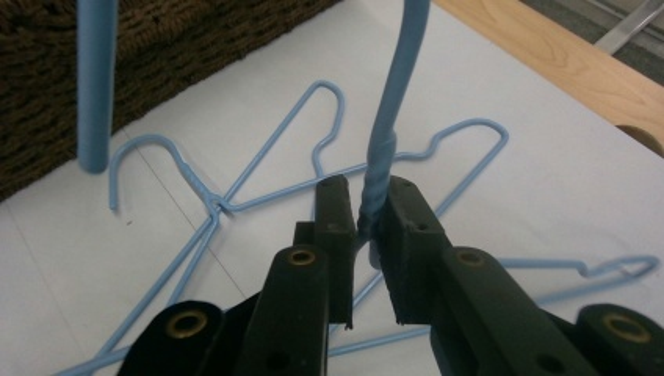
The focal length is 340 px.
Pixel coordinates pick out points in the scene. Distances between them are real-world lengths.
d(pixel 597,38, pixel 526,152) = 135.1cm
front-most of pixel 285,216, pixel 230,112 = pixel 285,216
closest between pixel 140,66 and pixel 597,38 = pixel 140,66
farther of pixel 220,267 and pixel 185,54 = pixel 185,54
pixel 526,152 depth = 26.0cm
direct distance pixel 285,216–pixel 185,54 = 14.7cm
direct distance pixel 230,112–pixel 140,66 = 6.9cm
